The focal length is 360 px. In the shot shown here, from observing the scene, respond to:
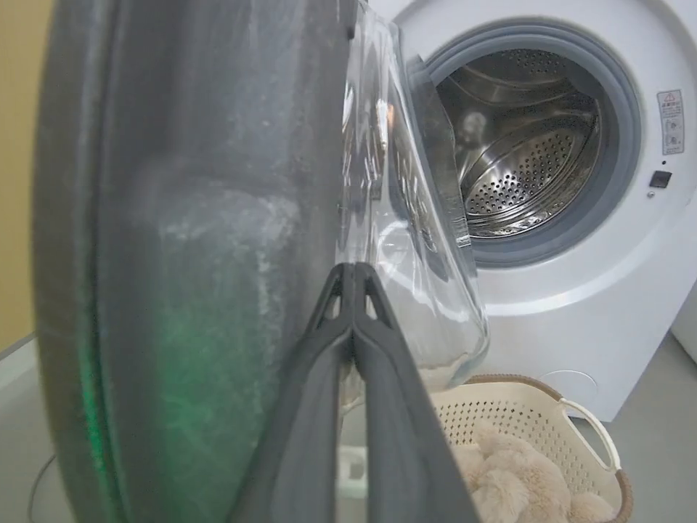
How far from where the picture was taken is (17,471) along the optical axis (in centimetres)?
57.1

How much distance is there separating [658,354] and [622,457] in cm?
38.3

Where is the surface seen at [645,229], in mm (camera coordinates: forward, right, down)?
(479, 425, -45)

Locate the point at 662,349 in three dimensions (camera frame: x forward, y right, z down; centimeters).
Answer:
(84.8, 79.5, 22.5)

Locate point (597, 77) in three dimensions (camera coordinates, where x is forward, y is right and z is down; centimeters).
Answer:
(40.8, 30.6, -22.7)

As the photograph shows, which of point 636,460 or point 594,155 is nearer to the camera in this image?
point 594,155

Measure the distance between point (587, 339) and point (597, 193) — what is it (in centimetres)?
24.2

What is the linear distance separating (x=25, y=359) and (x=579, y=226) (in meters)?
1.102

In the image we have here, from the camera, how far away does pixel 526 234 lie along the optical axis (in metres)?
0.551

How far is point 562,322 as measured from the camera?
0.557 m

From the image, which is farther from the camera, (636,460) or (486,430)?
(636,460)

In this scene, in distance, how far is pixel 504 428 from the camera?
607 millimetres

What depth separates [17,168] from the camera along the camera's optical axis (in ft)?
2.148

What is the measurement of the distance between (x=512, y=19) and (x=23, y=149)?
857 mm

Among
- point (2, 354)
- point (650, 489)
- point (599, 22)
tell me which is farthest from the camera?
point (2, 354)

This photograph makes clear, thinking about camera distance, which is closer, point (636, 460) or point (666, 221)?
point (666, 221)

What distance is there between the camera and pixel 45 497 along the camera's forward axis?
1.758 feet

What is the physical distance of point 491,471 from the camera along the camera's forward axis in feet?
1.329

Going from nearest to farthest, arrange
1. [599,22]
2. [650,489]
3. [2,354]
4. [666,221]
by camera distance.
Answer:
1. [599,22]
2. [666,221]
3. [650,489]
4. [2,354]

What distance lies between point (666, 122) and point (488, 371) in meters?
0.460

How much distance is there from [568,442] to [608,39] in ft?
1.801

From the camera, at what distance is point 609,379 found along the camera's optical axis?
58.9cm

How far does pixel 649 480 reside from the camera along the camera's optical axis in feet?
1.869
